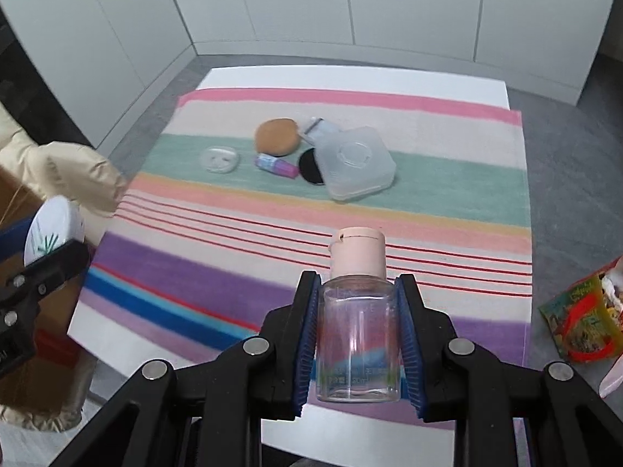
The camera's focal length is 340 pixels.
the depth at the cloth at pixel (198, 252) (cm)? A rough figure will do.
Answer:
Approximately 37 cm.
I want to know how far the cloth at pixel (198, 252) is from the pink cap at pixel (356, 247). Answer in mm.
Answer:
Estimated: 314 mm.
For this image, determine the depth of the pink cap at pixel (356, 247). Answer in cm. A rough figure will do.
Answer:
12 cm, roughly.
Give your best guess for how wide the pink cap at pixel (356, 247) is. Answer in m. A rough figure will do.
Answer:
Approximately 0.02 m.
